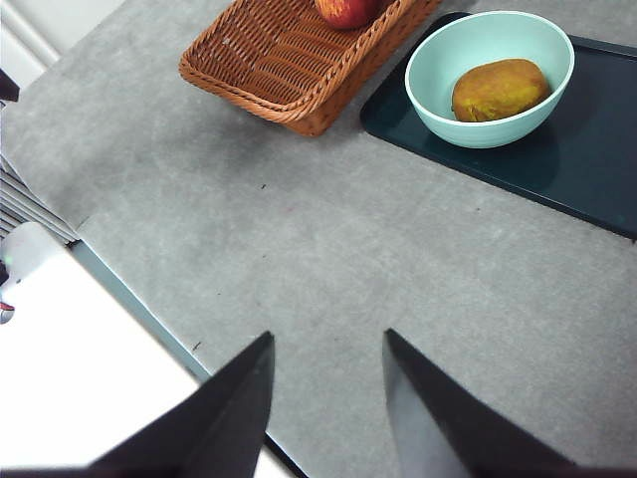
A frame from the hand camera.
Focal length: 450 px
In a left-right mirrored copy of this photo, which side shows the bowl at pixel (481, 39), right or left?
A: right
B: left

B: left

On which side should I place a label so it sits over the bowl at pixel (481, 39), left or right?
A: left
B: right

B: right

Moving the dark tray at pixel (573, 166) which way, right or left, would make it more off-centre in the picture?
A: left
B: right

B: right

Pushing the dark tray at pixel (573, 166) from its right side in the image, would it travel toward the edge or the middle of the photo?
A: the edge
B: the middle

B: the middle

